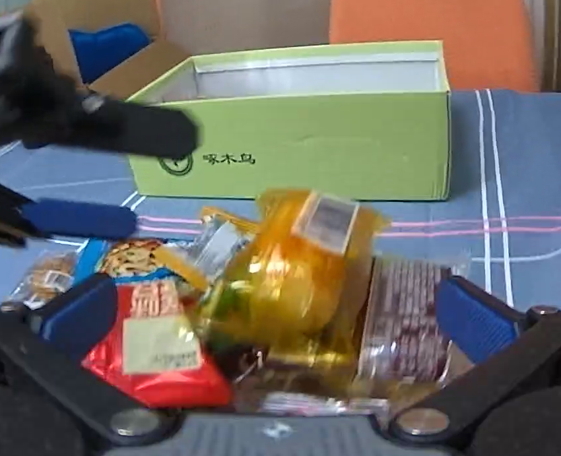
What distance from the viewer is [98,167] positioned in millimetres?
516

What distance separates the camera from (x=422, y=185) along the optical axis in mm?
365

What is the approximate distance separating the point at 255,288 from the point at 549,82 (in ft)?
3.794

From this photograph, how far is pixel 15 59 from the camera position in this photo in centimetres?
10.9

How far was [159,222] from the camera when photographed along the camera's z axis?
40.8 cm

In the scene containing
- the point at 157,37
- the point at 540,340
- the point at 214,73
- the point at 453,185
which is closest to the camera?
the point at 540,340

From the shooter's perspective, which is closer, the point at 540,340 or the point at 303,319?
the point at 540,340

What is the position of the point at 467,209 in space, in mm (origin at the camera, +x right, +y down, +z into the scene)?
(141, -11, 354)

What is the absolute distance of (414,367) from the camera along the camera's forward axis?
7.35 inches

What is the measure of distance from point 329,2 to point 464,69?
316 millimetres

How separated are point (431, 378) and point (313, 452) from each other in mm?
146

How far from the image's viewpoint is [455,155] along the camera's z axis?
16.70 inches

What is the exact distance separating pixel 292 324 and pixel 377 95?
20.3cm

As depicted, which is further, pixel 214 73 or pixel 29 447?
pixel 214 73

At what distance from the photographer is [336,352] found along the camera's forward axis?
19.3 centimetres

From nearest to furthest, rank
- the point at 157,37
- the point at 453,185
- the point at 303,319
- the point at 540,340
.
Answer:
the point at 540,340 → the point at 303,319 → the point at 453,185 → the point at 157,37

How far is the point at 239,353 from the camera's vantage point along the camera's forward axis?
0.205 m

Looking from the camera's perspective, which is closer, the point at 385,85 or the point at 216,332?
the point at 216,332

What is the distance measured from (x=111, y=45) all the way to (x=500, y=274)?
0.956 m

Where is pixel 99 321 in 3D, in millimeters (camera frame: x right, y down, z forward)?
(-44, 24, 114)

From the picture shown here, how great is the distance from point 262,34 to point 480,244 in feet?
2.558

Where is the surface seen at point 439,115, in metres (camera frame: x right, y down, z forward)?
(0.112, -0.077, 0.329)

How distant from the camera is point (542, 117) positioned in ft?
1.526
